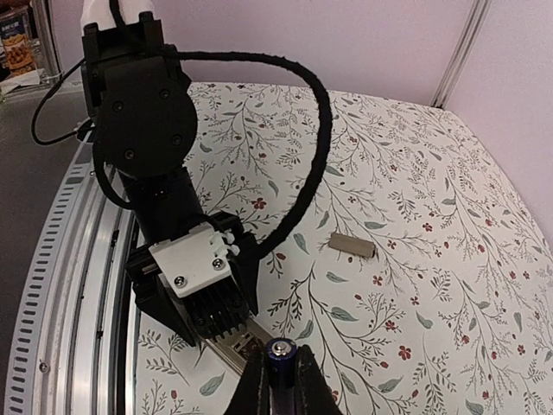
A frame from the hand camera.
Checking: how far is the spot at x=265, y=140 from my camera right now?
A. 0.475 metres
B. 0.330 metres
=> A
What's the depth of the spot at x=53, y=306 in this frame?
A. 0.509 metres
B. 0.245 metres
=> B
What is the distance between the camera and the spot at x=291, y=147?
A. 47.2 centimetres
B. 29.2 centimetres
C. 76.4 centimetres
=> A
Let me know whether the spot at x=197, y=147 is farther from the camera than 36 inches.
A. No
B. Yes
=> A
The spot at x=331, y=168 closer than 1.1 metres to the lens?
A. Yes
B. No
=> A
